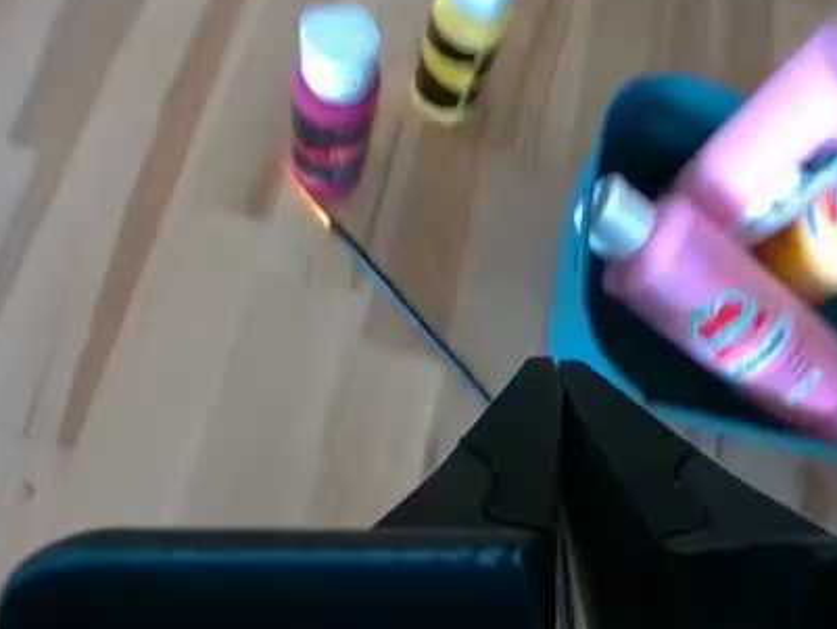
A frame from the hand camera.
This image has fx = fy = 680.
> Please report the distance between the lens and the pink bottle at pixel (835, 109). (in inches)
9 inches, roughly.
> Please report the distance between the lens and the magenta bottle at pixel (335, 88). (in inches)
9 inches, roughly.
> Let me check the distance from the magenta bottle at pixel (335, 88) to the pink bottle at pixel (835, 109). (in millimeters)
They're about 175 millimeters apart.
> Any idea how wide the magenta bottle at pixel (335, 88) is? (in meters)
Around 0.03 meters across.
